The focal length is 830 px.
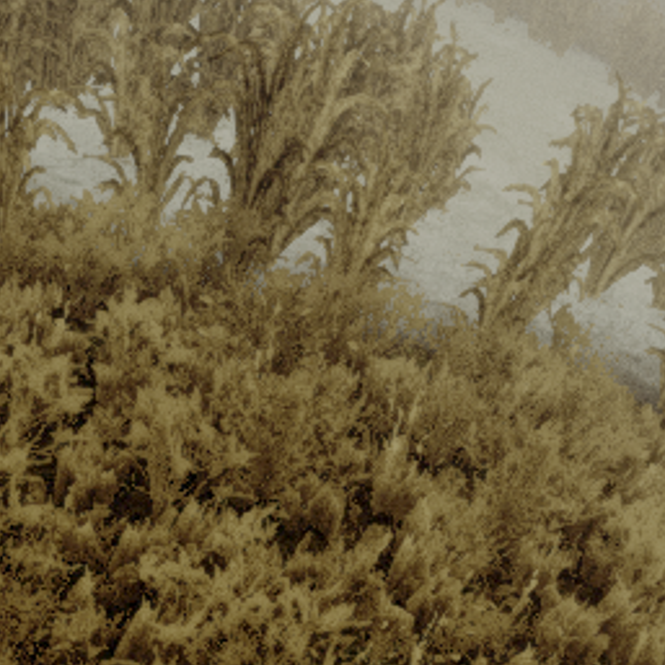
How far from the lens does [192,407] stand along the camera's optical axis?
3.66m

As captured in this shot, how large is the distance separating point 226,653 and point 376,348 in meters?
3.11

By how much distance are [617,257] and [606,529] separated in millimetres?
4419

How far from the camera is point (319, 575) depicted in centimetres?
344

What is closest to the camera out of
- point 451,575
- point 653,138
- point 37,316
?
point 451,575

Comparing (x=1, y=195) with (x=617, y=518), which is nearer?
(x=617, y=518)

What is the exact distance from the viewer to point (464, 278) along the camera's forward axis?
7.73 metres

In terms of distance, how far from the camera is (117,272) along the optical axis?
4.95 metres

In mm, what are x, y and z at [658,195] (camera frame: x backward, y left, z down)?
(-7673, -3073, -1272)

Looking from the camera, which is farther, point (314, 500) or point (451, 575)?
point (314, 500)

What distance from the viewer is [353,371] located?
5430 millimetres

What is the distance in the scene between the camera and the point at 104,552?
364cm

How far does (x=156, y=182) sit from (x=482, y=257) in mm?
3482

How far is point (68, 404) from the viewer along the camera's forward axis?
12.5ft

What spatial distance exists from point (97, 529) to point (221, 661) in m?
0.94

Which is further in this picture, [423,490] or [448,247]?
[448,247]

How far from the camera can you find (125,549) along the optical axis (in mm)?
3501

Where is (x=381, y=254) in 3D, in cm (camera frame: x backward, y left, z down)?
(-552, -35, -47)

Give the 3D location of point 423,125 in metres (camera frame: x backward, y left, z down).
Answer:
(-7.29, -0.81, -1.68)

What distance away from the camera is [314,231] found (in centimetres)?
749

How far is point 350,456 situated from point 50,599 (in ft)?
5.24

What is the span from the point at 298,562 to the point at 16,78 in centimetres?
510

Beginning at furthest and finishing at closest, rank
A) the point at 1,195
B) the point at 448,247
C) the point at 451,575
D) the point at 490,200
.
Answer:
the point at 490,200 → the point at 448,247 → the point at 1,195 → the point at 451,575
